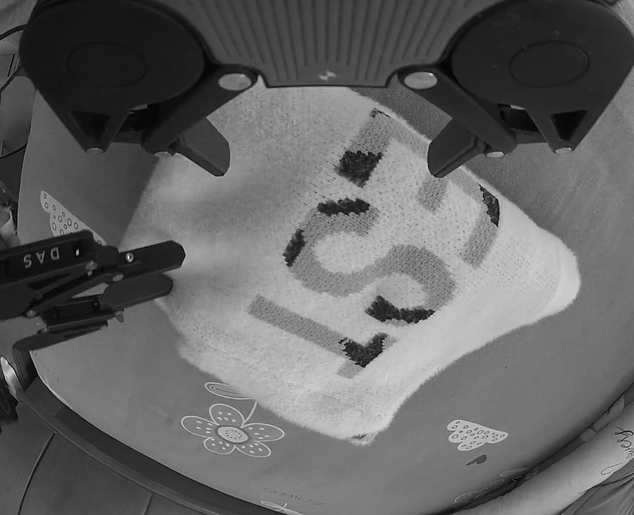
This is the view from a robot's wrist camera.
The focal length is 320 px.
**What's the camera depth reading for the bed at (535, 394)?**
33.8 cm

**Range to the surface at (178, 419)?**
42.5 cm

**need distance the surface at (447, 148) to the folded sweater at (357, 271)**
10.1 cm

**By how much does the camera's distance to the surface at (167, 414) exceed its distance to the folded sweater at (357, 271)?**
22.8 cm

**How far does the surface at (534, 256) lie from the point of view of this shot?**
18.7 cm

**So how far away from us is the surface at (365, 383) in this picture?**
23.6 cm

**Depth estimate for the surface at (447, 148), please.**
11.1 cm

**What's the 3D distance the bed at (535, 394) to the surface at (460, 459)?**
18.5 cm

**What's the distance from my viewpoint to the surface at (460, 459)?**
42.3 cm

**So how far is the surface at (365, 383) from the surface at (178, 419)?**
35.7 cm

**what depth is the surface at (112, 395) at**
42.7 cm

